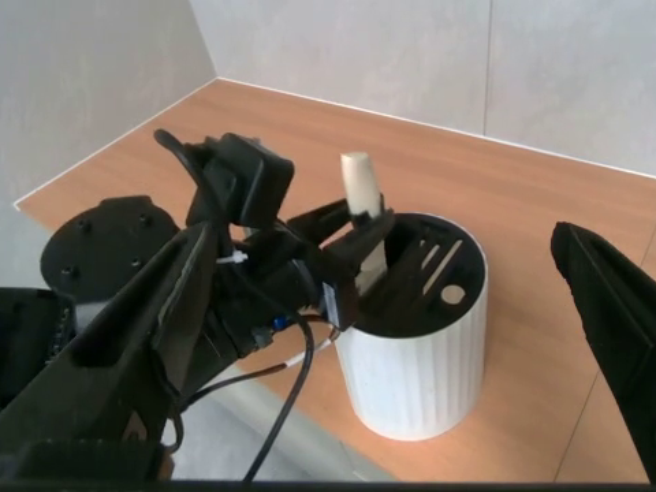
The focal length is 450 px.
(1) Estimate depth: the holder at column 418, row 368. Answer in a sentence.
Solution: It's roughly 39 cm from the lens.
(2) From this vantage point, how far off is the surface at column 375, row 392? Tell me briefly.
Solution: 43 cm, roughly.
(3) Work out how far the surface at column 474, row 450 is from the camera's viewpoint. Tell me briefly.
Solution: 46 cm, roughly.
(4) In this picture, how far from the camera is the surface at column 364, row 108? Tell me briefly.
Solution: Estimated at 99 cm.
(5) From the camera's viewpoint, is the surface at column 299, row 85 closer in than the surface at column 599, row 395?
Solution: no
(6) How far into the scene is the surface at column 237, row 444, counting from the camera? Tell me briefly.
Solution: Around 142 cm.
